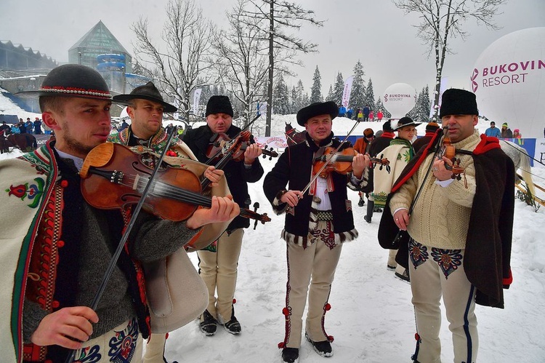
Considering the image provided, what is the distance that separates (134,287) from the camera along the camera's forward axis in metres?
1.36

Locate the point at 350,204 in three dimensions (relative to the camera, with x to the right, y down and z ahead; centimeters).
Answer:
(74, 22, 275)

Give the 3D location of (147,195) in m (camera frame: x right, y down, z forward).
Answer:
(-0.59, 0.07, 1.37)

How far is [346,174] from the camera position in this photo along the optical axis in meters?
2.62

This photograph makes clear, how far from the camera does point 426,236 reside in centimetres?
222

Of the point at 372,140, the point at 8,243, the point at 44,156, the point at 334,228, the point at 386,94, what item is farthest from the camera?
the point at 386,94

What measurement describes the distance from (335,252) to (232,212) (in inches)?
62.8

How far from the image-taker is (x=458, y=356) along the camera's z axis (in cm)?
215

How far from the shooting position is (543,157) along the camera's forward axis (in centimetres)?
887

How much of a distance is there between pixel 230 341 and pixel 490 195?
8.36 feet

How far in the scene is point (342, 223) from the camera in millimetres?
2600

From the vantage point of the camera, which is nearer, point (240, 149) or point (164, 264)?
point (164, 264)

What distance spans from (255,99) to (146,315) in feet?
57.8

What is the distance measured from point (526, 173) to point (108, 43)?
67.3m

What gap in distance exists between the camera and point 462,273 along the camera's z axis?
212 cm

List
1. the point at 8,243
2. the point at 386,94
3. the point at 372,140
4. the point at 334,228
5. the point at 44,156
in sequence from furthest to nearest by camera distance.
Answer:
the point at 386,94 → the point at 372,140 → the point at 334,228 → the point at 44,156 → the point at 8,243

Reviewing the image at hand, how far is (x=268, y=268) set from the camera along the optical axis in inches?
173

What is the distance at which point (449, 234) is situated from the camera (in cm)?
213

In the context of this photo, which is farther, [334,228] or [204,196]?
[334,228]

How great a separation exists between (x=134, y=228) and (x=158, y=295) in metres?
0.38

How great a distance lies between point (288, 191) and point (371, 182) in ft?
6.35

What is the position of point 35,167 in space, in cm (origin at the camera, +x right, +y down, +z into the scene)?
(-95, -6, 117)

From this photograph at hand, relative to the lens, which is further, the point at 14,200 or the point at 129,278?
the point at 129,278
